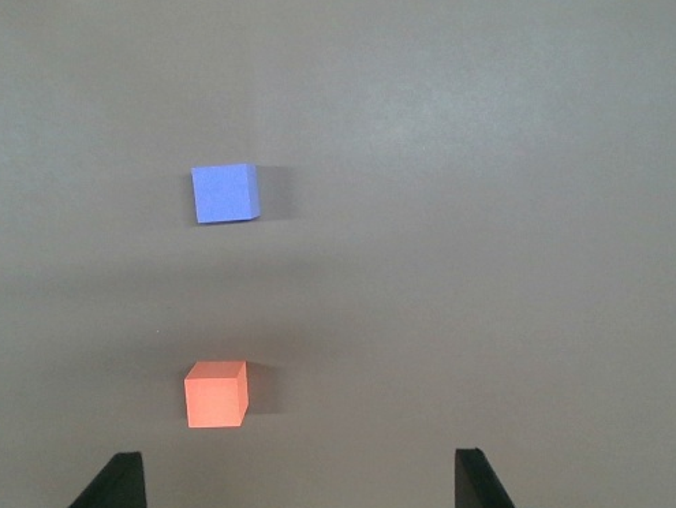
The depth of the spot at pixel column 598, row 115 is 60.4 centimeters.
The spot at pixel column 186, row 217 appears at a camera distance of 63.4 centimeters.
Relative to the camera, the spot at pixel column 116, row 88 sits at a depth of 61.3 centimeters.
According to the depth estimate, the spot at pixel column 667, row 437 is 66.0 centimeters from the camera.
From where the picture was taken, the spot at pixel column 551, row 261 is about 63.1 centimeters away.
